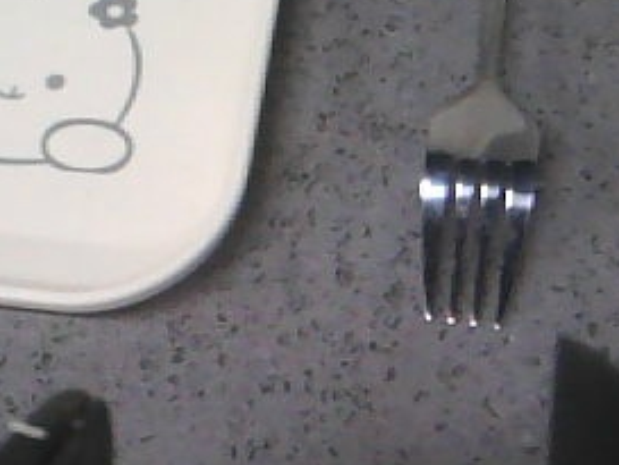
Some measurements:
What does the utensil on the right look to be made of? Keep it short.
Shiny metal, probably stainless steel

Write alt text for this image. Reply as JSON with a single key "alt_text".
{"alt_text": "A fork on a speckled grey surface beside a white tray with a simple cartoon line drawing, with dark gripper tips at the bottom corners."}

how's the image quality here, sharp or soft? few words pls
Soft and a bit grainy, low resolution

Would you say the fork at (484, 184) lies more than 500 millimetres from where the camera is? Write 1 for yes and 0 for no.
0

